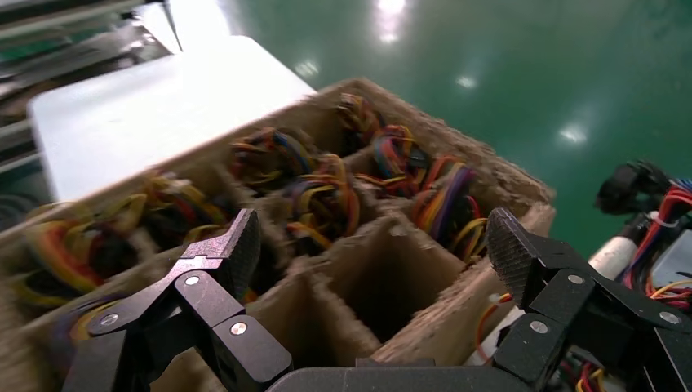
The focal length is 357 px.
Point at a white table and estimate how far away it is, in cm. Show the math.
Pixel: (156, 105)
Edges: (41, 152), (294, 72)
Size in pixels = √((294 − 41)² + (152 − 72)²) = 265 px
Actual size ≈ 58.0 cm
Depth = focal length × actual size ÷ size in pixels = 357 × 58.0 ÷ 265 = 78.1 cm
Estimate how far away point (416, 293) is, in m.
0.332
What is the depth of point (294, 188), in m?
0.311
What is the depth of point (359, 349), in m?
0.247
